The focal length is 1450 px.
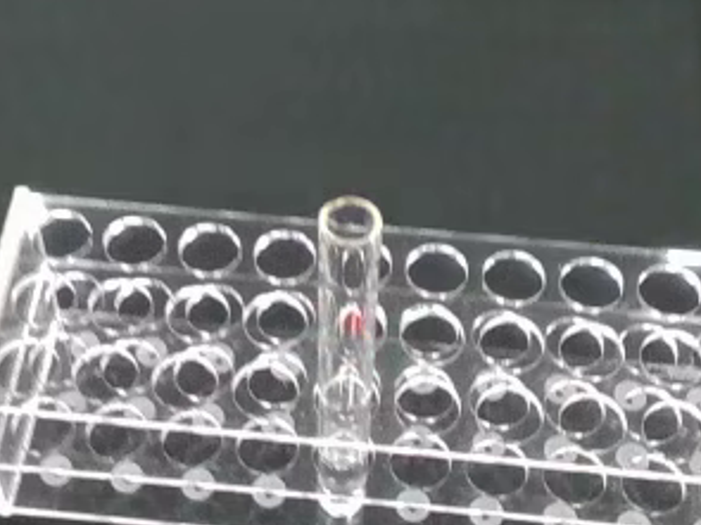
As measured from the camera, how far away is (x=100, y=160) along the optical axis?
567mm

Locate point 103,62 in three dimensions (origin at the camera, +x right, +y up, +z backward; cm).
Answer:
(-10.2, 8.3, -59.8)

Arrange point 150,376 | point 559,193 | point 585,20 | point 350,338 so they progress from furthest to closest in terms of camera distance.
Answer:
point 585,20
point 559,193
point 150,376
point 350,338

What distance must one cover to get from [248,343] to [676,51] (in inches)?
10.41

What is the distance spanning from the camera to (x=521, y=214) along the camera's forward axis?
0.557 m

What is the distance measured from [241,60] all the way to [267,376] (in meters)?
0.202

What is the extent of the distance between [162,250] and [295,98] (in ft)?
0.500

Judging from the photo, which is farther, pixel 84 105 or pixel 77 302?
pixel 84 105

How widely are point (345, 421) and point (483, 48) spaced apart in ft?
0.779

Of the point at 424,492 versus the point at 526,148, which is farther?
the point at 526,148

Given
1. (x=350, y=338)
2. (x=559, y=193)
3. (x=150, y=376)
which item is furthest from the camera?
(x=559, y=193)

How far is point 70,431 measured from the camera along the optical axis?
18.10 inches

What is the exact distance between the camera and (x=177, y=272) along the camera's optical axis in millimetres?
449

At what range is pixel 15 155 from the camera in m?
0.566

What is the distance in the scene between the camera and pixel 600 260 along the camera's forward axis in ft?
1.494

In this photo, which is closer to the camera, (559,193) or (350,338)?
(350,338)

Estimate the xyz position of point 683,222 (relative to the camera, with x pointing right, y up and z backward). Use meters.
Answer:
(0.126, 0.015, -0.557)

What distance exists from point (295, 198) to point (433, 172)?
0.055m

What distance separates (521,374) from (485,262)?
0.124 feet

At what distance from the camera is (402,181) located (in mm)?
565

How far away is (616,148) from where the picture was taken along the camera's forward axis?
57.8 centimetres

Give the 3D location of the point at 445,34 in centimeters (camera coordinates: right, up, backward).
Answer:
(4.0, 9.6, -61.3)

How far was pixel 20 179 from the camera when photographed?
0.560m
